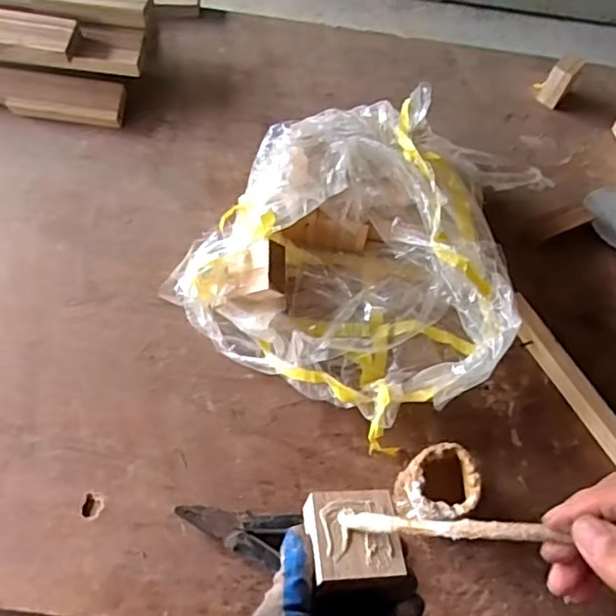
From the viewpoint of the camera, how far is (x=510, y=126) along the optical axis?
2.636 feet

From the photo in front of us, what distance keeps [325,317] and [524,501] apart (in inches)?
10.96

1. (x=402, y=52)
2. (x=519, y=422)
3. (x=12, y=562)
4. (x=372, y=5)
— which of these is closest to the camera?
(x=12, y=562)

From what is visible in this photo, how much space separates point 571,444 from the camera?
0.62 meters

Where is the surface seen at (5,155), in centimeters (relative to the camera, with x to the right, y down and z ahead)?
(-38.8, -19.6, 75.1)

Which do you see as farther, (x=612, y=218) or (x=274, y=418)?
(x=612, y=218)

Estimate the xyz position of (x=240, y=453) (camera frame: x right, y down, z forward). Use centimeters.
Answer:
(-6.9, 14.8, 59.5)

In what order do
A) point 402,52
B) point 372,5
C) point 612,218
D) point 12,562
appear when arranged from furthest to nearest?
point 372,5, point 402,52, point 612,218, point 12,562

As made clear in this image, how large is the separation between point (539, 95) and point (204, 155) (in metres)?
0.47

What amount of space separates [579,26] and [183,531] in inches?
72.87

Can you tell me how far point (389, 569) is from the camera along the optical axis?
1.307 ft

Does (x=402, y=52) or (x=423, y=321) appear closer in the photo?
(x=423, y=321)

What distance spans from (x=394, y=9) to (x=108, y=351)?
1.69 m

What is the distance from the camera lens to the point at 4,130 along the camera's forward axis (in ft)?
2.49

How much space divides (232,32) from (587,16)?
136.6cm

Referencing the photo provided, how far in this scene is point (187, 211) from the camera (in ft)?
2.36

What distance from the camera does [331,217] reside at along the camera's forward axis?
653 millimetres

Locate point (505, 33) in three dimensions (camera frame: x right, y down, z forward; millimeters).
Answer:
(626, -871, 1853)

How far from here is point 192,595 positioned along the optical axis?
533mm

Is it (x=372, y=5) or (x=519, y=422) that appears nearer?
(x=519, y=422)

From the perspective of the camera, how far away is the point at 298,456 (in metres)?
0.60

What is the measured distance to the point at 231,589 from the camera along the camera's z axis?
0.54m

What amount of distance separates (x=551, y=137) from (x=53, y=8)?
0.67 metres
